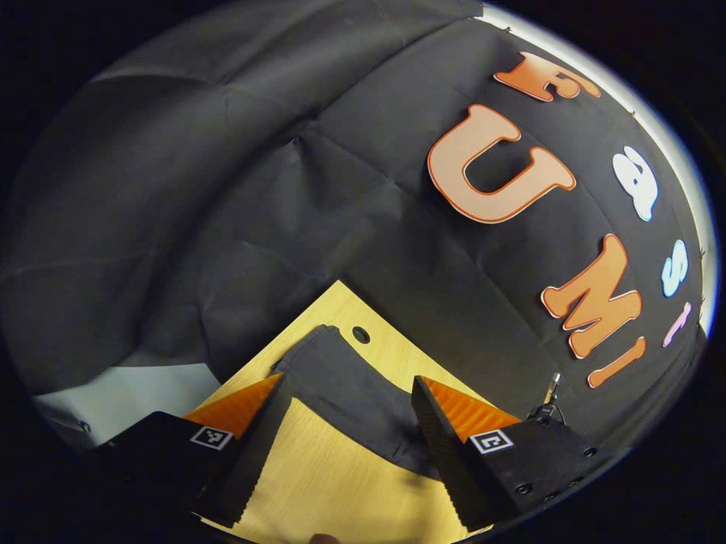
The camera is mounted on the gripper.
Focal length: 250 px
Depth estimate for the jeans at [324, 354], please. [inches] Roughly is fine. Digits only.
18
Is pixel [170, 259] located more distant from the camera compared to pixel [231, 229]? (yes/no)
no
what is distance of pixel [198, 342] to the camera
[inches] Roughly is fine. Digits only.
30
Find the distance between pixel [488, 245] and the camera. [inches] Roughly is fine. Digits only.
21
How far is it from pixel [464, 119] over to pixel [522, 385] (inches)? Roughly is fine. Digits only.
38
